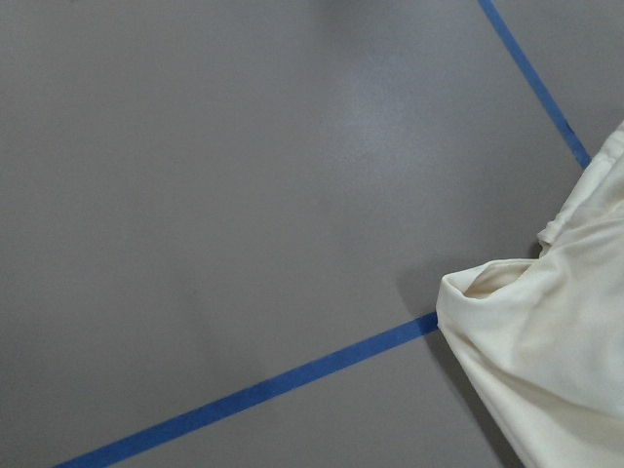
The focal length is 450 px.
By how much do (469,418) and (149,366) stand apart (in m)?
0.174

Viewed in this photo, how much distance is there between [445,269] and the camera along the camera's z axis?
0.270 meters

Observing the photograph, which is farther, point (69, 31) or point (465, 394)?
point (69, 31)

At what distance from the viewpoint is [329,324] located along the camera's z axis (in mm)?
254

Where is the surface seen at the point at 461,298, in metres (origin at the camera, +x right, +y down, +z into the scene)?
(0.083, 0.035, 0.253)

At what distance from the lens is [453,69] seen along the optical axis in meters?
0.313

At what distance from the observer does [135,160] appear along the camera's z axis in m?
0.272

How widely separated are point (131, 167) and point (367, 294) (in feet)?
0.520

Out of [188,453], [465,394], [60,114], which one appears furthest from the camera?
[60,114]

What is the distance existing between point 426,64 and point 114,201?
0.222 meters

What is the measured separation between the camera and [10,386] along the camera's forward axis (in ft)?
0.756

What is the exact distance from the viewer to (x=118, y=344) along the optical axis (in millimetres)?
241

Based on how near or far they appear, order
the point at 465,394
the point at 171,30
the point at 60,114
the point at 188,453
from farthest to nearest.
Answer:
the point at 171,30, the point at 60,114, the point at 465,394, the point at 188,453

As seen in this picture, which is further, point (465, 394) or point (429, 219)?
point (429, 219)

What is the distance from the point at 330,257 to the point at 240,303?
58 mm

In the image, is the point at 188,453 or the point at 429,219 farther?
the point at 429,219

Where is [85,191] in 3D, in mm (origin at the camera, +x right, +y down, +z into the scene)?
(-132, -26, 263)

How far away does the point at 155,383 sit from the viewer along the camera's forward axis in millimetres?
237

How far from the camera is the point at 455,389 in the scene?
25.0cm

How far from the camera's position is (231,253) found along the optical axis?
0.855ft

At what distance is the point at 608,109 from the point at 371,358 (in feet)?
0.802

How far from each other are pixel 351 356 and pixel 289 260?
0.064 meters

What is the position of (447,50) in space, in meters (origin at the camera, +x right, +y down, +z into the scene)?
(0.094, -0.131, 0.317)
